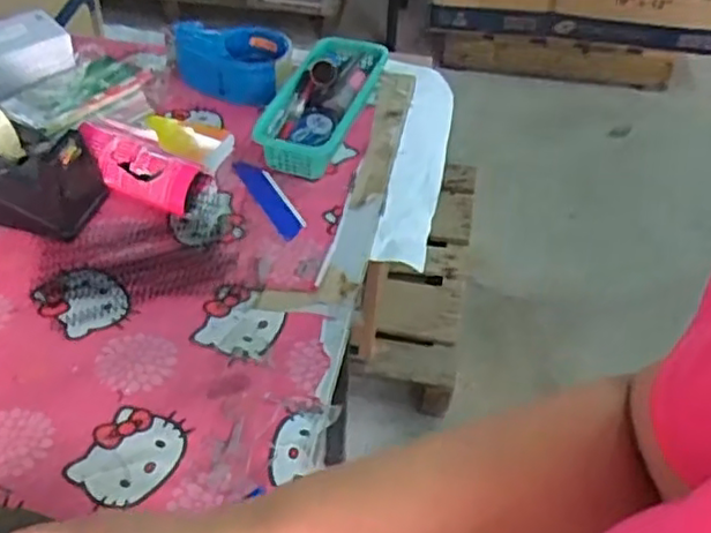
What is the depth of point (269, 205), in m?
0.780
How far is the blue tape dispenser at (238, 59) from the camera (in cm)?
92.2
